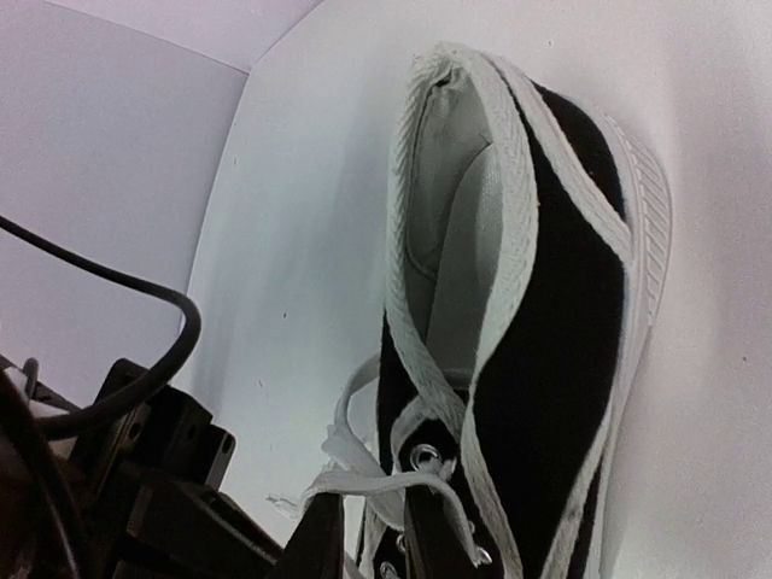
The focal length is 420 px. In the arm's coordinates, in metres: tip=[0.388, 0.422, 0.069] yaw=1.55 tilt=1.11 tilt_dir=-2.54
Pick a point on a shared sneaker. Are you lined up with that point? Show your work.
Shared sneaker: at (528, 208)
Where the gripper would land, going straight down: (398, 498)
Offset right in the image ≈ 0.051 m
Offset up in the image ≈ 0.057 m
Image right, in the arm's axes = (cos(yaw), sin(yaw)) = (cos(1.55), sin(1.55)) = (0.021, 1.000)
Image up, in the arm's axes = (-sin(yaw), cos(yaw)) = (-1.000, 0.021)
Move = offset right · image right + offset up · image up = 0.051 · (0.021, 1.000) + 0.057 · (-1.000, 0.021) = (-0.056, 0.052) m
Target = tip + move = (0.388, 0.422) + (-0.056, 0.052) = (0.332, 0.474) m
Distance to move = √((-0.056)² + 0.052²) = 0.076 m
Lined up (within 0.02 m)? 0.076 ≥ 0.02, so no
